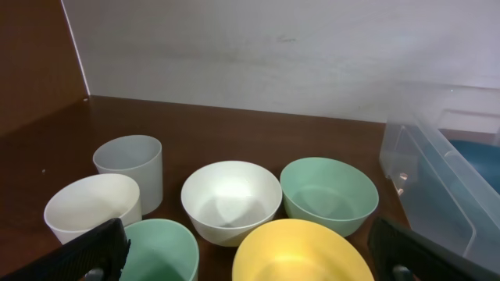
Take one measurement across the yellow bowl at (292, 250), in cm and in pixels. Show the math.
True size: about 11.0 cm
Opposite edges: (237, 250), (355, 250)
Apparent size = 355 - 237 = 118 px
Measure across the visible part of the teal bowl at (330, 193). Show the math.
True size: about 11.7 cm
Opposite edges: (280, 177), (373, 210)
Apparent size = sqrt((373 - 280)^2 + (210 - 177)^2) = 99 px
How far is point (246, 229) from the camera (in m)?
0.254
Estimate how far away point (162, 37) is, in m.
0.588
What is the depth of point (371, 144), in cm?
50.7
